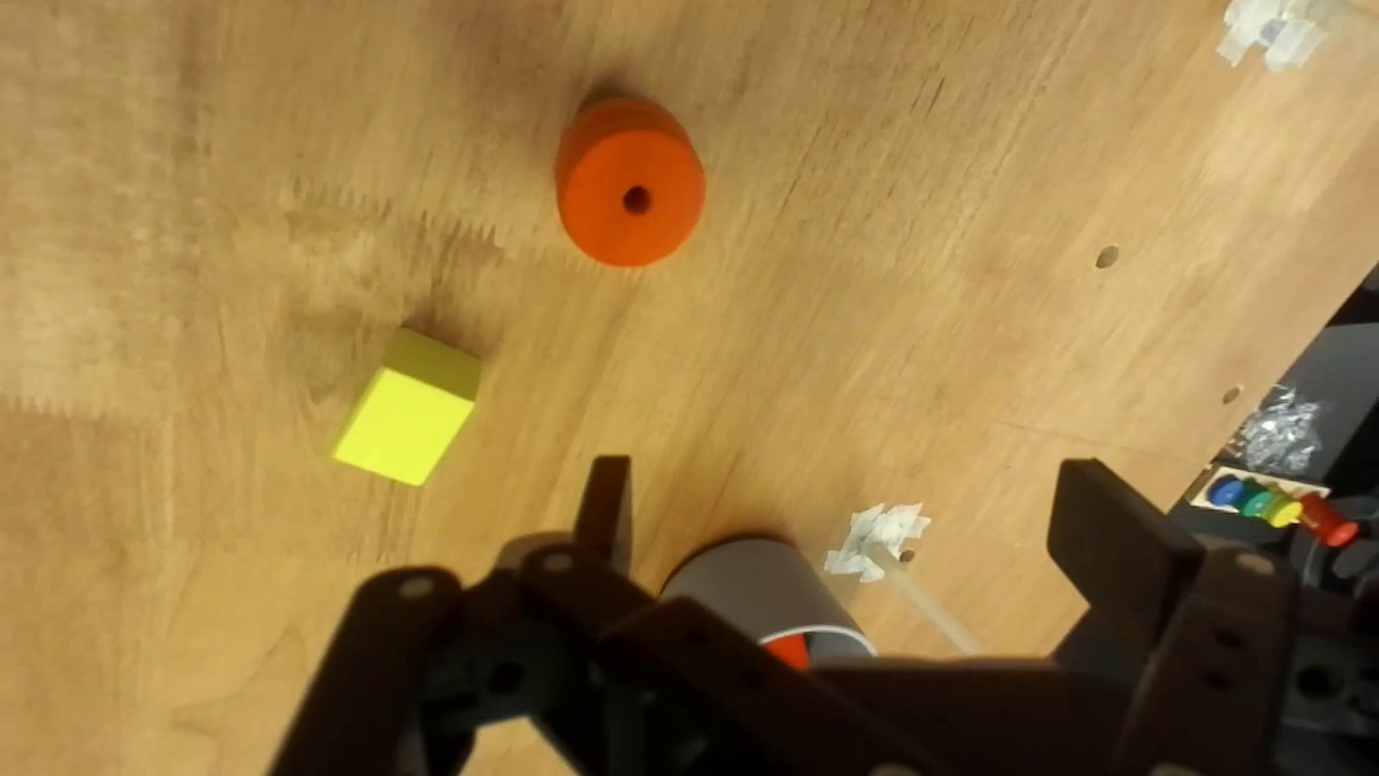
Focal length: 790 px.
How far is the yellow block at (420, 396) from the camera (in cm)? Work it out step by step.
Physical span: about 4.2 cm
Endpoints: (379, 473), (447, 347)
Apparent span = sqrt((447 - 379)^2 + (473 - 347)^2) = 143 px
Distance = focal length * physical span / apparent span = 790 * 4.2 / 143 = 23.2 cm
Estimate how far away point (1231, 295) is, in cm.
34.1
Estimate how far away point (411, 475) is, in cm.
23.5
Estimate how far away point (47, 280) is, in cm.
20.4
